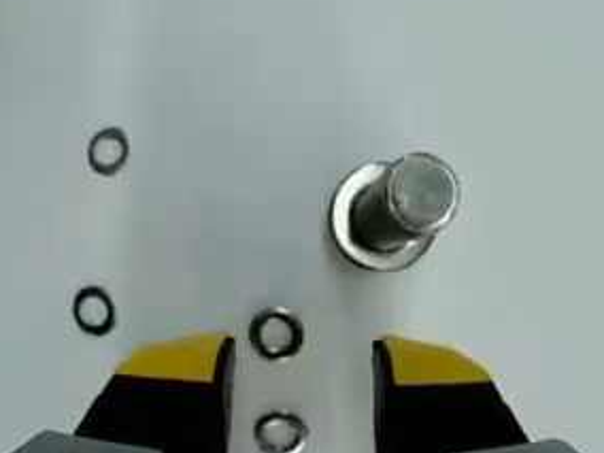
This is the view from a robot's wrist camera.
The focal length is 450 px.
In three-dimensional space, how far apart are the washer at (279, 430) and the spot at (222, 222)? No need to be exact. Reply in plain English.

The spot at (222, 222) lies at a distance from the washer at (279, 430) of about 8 centimeters.

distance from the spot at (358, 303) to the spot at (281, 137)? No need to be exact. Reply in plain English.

As the crow flies, the spot at (358, 303) to the spot at (281, 137) is 7 centimeters.

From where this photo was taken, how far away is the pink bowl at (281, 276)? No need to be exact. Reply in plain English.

This image doesn't seem to have a pink bowl in it.

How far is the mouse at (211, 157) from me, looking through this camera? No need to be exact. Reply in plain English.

I don't see any mouse in this image.

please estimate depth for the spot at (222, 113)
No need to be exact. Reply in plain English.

The photo places the spot at (222, 113) at a depth of 17 centimeters.

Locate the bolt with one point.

(394, 207)

